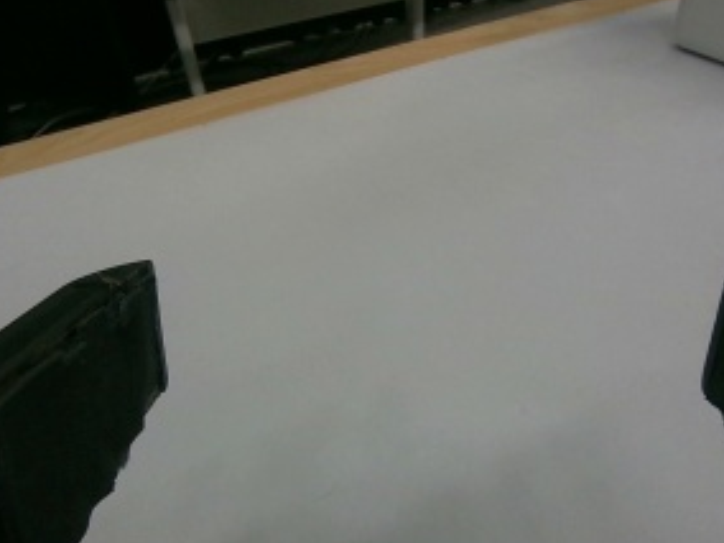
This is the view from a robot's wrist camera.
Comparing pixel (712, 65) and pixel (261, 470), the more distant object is pixel (712, 65).
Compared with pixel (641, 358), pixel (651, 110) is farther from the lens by 5.7 inches.
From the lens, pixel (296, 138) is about 14.4 inches away.
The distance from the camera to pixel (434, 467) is 7.4 inches.
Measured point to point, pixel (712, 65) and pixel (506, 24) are 8.4 inches apart.
